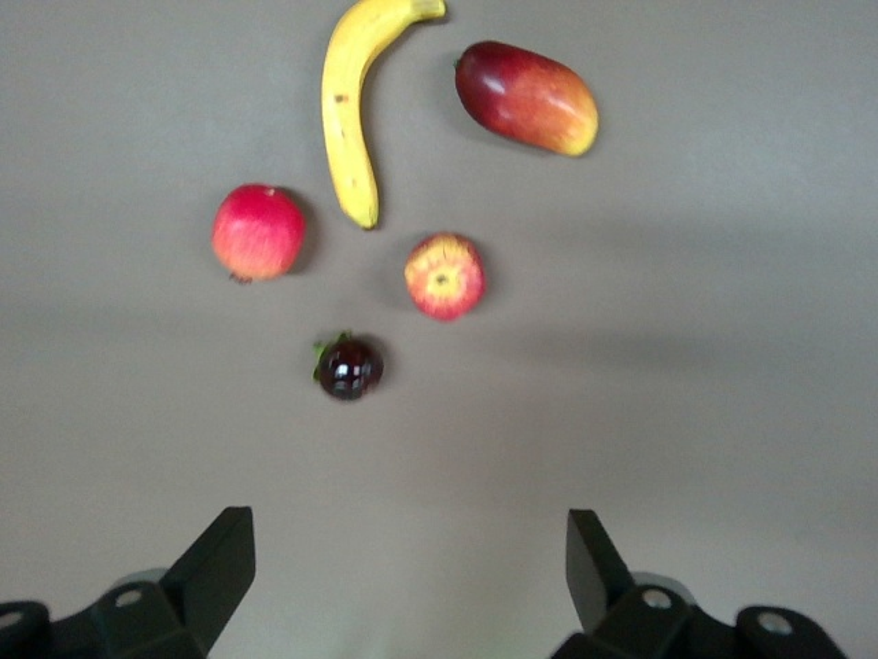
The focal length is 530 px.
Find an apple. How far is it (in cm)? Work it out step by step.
Location: (445, 275)
Edge pixels: (427, 239), (464, 313)
Span in pixels = √((464 − 427)² + (313 − 239)²) = 83 px
Actual span ≈ 6.9 cm
Depth = focal length × actual span / span in pixels = 530 × 6.9 / 83 = 44.1 cm
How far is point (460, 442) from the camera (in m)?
0.543
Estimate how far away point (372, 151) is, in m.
0.468
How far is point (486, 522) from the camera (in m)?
0.568
